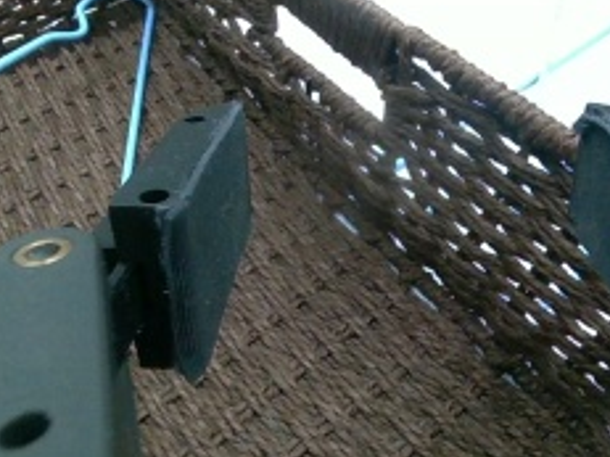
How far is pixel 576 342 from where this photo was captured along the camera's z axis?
7.44 inches

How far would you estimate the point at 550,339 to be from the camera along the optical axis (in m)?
0.200

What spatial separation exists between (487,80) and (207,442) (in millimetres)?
163

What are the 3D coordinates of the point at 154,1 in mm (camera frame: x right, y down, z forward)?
(-95, -145, 370)

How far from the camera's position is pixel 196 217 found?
0.282ft

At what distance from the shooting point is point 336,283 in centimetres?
25.9

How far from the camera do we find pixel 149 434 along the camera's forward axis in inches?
8.85

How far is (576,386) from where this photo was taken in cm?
20.3

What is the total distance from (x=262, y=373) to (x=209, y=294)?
15.3 centimetres

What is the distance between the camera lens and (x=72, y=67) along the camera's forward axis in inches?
13.61

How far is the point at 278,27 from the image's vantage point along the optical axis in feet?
0.889

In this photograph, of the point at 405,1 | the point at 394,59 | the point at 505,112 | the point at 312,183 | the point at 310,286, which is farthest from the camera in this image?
the point at 405,1

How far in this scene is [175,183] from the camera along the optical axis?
85mm

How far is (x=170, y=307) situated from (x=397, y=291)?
18.2 cm

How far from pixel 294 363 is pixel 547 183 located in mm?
126

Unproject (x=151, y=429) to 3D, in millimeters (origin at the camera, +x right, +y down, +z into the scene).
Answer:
(-56, 75, 226)

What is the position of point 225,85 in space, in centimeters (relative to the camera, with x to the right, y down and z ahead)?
(-4.5, -8.2, 33.4)

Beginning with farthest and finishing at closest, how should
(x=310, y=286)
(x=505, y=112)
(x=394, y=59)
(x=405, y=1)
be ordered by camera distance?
(x=405, y=1), (x=310, y=286), (x=394, y=59), (x=505, y=112)

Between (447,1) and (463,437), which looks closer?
(463,437)

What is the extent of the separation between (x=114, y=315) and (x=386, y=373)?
171 mm

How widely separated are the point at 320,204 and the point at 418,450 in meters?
0.123

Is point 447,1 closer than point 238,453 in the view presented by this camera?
No

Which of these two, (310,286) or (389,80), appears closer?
(389,80)
